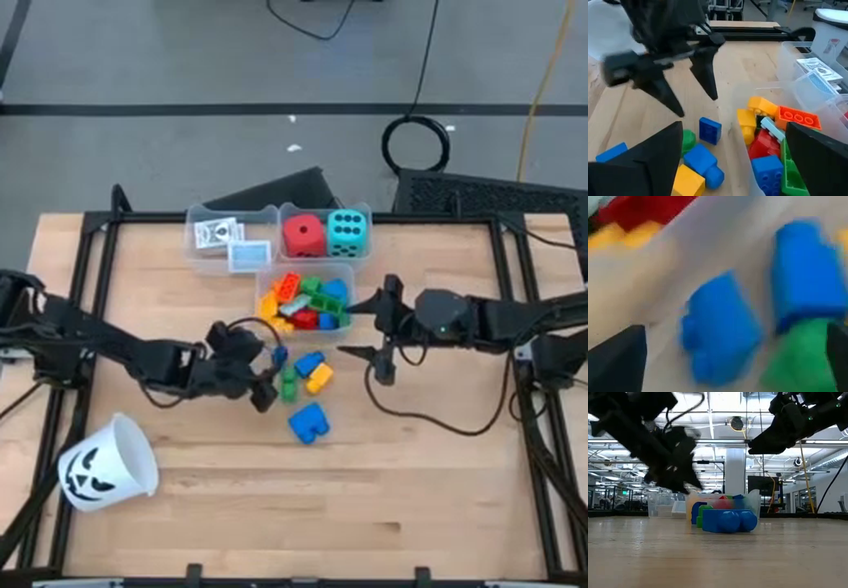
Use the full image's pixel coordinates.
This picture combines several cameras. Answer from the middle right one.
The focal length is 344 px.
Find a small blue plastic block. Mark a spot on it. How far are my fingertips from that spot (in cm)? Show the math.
Where the fingertips would meet: pixel (734, 334), depth ≈ 11.0 cm
Small blue plastic block: pixel (719, 328), depth ≈ 14.6 cm
Ahead = object depth − fingertip depth = 14.6 − 11.0 = 3.6 cm
Right of the fingertips ≈ -0.3 cm
Down from the fingertips ≈ 0.3 cm
Total distance = √(ahead² + right² + down²) = √(3.6² + (-0.3)² + 0.3²) = 3.6 cm
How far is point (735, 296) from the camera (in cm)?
15.4
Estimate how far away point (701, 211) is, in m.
0.182
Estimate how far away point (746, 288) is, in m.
0.206
